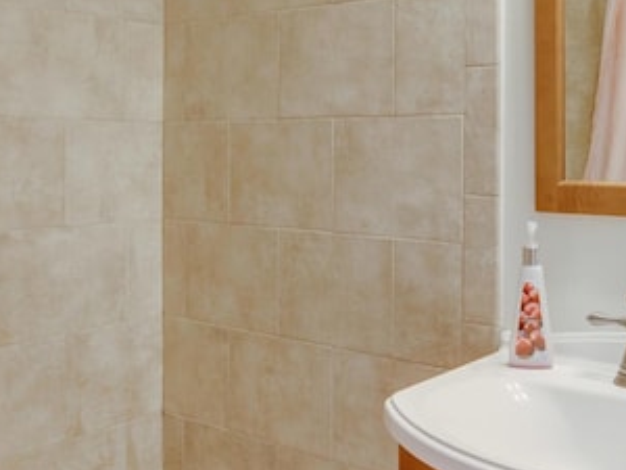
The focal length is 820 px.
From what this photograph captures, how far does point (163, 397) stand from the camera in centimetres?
216

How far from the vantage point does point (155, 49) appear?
2050 mm

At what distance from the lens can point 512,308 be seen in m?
1.45

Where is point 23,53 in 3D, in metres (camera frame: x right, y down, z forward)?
(-0.61, -0.39, 1.81)

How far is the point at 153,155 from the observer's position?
6.81ft

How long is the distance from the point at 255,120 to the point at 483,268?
2.16 ft

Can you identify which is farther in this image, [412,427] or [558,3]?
[558,3]

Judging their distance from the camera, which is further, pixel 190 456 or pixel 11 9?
pixel 190 456

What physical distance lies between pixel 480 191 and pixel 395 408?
1.62 feet

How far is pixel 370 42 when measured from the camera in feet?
5.28

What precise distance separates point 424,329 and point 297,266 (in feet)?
1.14

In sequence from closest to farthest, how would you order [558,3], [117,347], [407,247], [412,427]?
[412,427] → [558,3] → [407,247] → [117,347]

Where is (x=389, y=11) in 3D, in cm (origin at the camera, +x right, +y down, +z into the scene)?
(15, -44, 157)

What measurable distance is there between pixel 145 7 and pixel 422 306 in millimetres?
1029

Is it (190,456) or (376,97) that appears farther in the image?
(190,456)

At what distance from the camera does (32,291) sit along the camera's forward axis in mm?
1886

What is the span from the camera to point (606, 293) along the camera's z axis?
132cm

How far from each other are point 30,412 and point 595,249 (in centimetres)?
126

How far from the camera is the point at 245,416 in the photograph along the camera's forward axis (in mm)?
1946

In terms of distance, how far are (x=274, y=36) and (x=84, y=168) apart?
53 cm

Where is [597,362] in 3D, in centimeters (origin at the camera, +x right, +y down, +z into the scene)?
(47, 21, 133)

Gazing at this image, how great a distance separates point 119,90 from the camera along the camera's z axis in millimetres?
1986

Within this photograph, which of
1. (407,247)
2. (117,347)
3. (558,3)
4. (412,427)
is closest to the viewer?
(412,427)
